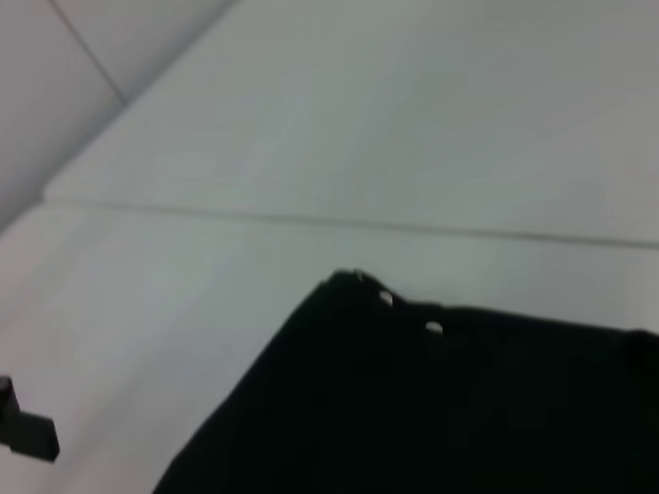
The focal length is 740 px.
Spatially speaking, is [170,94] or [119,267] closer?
[119,267]

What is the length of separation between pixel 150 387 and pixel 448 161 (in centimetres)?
25.1

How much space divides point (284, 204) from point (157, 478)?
0.229 metres

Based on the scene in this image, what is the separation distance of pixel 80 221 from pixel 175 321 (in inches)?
9.33

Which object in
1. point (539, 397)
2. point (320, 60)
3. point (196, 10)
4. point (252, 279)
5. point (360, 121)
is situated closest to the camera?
point (539, 397)

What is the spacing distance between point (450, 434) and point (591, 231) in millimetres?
146

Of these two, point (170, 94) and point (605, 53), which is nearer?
point (605, 53)

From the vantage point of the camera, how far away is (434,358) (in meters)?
0.384

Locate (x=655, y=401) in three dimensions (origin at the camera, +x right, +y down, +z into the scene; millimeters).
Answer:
(138, 65, 321)

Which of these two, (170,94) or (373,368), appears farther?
(170,94)

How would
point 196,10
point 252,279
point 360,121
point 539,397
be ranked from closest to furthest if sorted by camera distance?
point 539,397
point 252,279
point 360,121
point 196,10

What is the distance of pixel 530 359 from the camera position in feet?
1.187

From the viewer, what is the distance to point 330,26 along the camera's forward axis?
0.781 m

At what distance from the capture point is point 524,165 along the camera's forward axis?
0.479 metres

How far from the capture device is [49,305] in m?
0.615

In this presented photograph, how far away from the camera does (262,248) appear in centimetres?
54.0

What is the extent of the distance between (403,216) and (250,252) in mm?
120

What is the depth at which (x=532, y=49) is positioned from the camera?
0.574 metres

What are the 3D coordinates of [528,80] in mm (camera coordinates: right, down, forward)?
(145, -122, 547)

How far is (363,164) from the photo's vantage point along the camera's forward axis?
0.563 m

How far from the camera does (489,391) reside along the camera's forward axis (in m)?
0.358

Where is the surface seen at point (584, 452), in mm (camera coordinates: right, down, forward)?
(106, 86, 317)

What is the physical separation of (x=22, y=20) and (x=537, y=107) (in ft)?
1.959
